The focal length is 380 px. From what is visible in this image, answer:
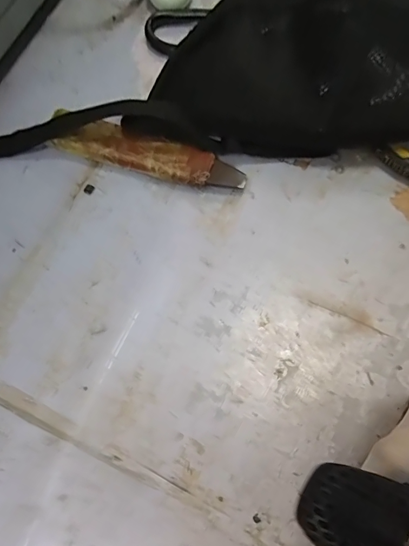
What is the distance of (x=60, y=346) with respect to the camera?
1.012ft

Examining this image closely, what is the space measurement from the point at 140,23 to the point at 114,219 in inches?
8.45

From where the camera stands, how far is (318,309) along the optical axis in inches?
12.36

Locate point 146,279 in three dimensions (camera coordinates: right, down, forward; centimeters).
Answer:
(-4.9, 1.0, 33.1)

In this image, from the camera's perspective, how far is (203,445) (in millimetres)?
273

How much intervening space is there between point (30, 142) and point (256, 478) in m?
0.354

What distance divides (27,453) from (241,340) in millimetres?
189

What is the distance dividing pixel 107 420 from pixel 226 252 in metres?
0.170

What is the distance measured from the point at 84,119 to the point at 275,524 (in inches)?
14.64

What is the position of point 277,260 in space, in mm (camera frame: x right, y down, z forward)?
(61, -6, 332)

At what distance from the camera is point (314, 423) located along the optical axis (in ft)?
0.910

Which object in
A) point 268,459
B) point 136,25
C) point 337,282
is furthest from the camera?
point 136,25

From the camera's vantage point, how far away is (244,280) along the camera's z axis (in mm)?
326

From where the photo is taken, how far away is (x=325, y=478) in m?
0.156

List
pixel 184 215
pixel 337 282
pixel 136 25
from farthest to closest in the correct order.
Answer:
pixel 136 25 → pixel 184 215 → pixel 337 282

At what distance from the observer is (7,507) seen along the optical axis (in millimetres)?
255

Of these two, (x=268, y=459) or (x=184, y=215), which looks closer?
(x=268, y=459)

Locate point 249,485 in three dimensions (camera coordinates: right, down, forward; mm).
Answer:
(34, 159, 261)

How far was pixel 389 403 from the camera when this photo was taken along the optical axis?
0.282m

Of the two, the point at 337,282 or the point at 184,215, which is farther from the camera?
the point at 184,215

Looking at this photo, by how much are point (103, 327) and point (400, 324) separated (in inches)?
9.50

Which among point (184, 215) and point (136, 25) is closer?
point (184, 215)

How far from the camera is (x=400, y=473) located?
187 millimetres
